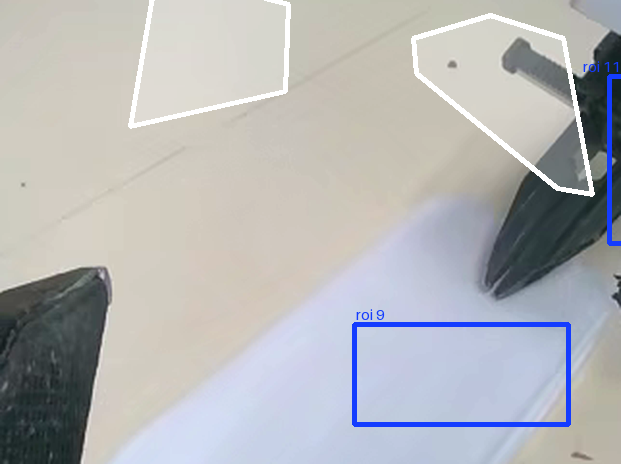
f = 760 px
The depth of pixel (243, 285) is 31.0 cm.
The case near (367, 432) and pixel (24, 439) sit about 20.4 cm from each other.
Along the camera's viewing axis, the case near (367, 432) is 26.4 cm out.
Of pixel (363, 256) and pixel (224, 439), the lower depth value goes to pixel (224, 439).
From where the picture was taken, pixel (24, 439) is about 7.2 cm away.
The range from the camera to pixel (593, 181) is 29.9 cm.
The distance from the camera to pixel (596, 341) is 31.2 cm.
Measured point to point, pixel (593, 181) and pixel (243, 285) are 14.4 cm apart.
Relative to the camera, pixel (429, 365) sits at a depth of 28.8 cm.
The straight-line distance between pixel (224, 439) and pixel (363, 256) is 10.3 cm.
